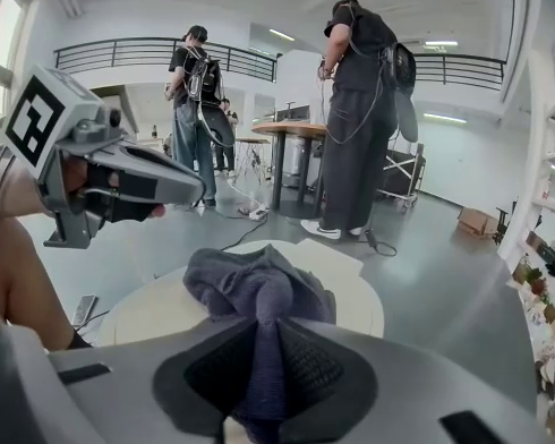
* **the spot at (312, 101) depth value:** 3.43 metres
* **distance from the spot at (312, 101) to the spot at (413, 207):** 3.04 metres
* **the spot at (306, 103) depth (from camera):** 3.69 metres
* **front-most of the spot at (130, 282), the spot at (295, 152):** The spot at (130, 282)
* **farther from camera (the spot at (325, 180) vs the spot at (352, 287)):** The spot at (325, 180)
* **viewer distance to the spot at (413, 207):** 2.47 metres
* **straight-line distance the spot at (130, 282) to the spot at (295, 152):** 2.47 metres
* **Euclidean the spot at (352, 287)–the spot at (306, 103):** 4.61 metres
